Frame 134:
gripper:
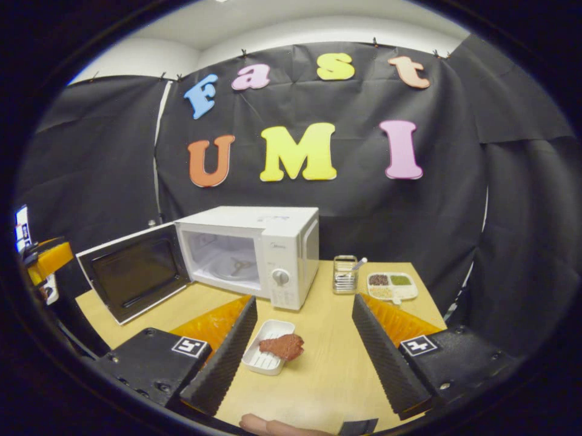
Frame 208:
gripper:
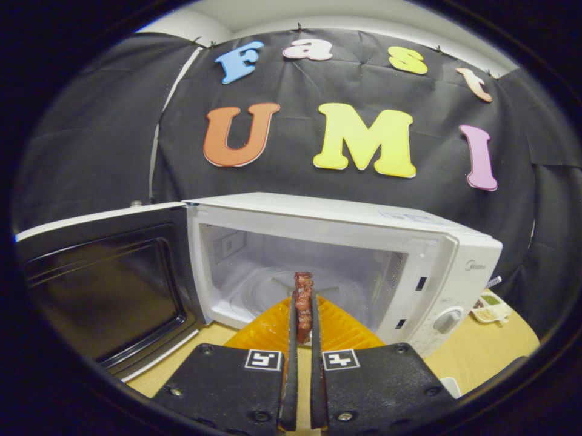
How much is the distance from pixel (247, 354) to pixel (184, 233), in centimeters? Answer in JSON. {"value_cm": 24.0}
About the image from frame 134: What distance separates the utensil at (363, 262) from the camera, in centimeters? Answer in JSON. {"value_cm": 47.7}
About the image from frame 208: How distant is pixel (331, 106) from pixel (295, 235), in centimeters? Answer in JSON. {"value_cm": 62.0}
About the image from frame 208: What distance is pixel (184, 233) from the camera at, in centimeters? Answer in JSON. {"value_cm": 25.4}
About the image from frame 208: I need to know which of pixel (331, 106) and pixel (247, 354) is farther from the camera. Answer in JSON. {"value": "pixel (331, 106)"}
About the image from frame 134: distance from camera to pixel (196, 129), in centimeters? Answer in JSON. {"value_cm": 88.9}
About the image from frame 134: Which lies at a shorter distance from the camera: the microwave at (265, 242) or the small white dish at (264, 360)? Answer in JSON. {"value": "small white dish"}
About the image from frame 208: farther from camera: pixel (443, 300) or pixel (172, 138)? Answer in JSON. {"value": "pixel (172, 138)"}
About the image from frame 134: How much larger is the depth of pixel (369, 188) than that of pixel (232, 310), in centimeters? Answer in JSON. {"value_cm": 62.0}
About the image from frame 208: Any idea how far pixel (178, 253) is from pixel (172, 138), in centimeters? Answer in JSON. {"value_cm": 70.2}
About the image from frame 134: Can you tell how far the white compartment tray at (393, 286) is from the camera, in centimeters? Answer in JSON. {"value_cm": 51.0}
